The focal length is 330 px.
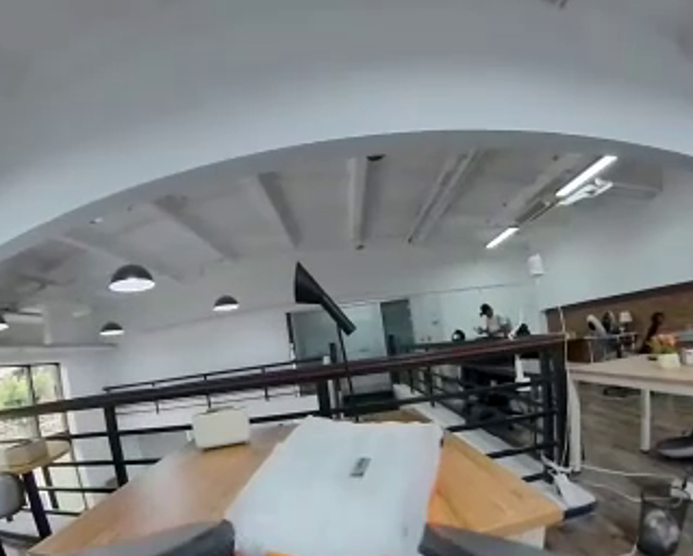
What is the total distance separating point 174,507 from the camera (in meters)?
0.574

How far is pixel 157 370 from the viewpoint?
6.212 m

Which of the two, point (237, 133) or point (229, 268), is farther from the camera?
point (229, 268)

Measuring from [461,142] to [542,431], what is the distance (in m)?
1.789

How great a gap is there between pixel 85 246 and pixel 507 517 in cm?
623.3

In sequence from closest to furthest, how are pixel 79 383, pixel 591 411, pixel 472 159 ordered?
pixel 591 411, pixel 472 159, pixel 79 383

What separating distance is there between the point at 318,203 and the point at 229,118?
13.666 feet

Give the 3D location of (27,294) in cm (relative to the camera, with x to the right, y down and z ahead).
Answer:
(-606.2, -6.9, 479.0)

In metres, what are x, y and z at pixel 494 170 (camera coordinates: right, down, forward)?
(2.176, -1.658, 4.844)

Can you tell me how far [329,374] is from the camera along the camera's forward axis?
1541 mm

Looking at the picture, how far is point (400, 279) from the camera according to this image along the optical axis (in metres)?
7.225

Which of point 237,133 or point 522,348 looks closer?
point 522,348

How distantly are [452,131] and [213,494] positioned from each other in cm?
201.1

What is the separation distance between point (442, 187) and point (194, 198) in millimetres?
3862

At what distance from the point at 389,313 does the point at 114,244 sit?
19.012 ft

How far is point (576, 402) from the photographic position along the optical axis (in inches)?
76.99

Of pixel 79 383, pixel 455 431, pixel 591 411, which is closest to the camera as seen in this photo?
pixel 455 431

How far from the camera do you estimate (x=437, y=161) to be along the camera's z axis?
4.842 meters

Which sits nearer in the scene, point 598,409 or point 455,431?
point 455,431

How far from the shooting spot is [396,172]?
16.769 feet

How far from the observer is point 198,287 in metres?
6.804

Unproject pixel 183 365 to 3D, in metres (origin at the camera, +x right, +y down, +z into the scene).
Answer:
(-3.454, 1.747, 6.286)

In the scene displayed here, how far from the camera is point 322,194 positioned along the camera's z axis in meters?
5.758
